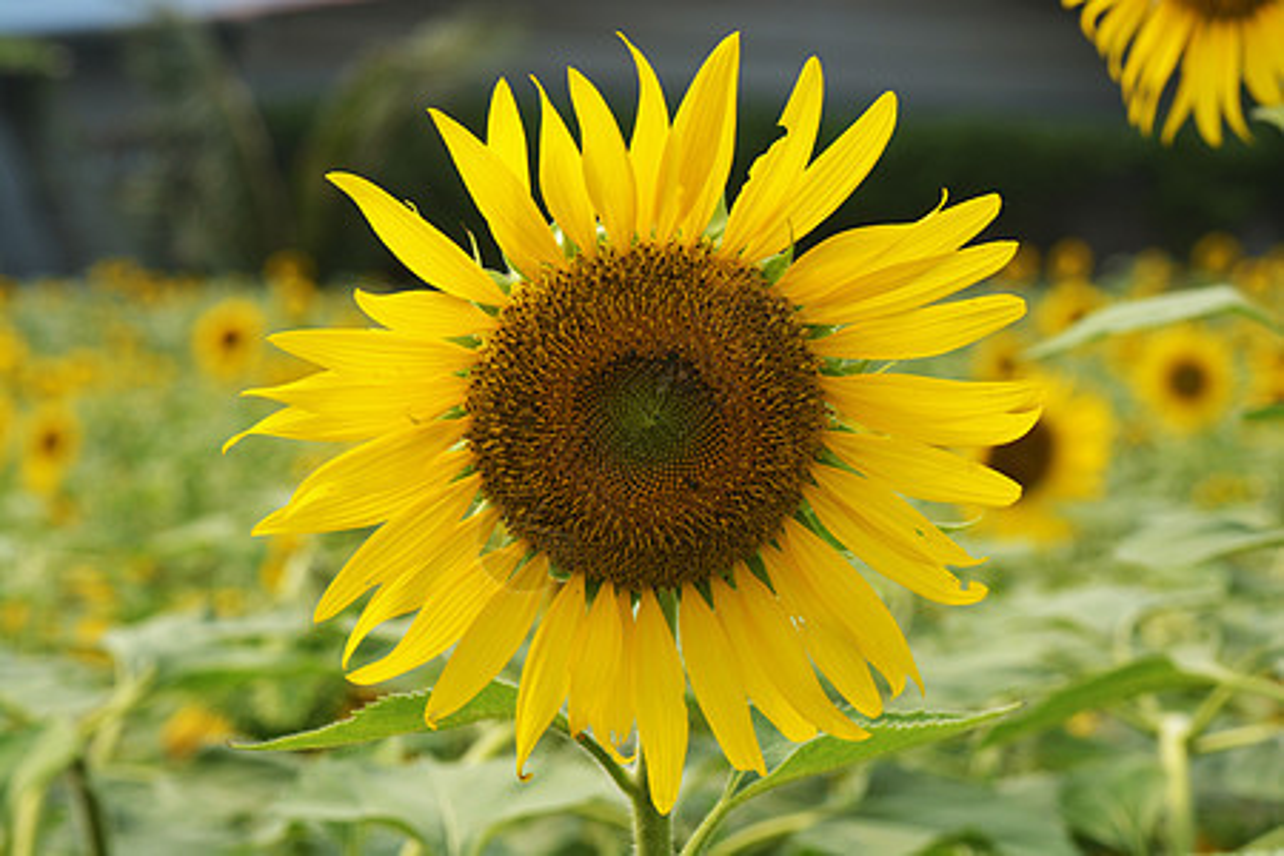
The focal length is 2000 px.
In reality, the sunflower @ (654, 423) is 0.21 metres wide.
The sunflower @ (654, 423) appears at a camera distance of 0.60 metres.
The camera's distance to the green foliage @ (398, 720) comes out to 0.53 metres.
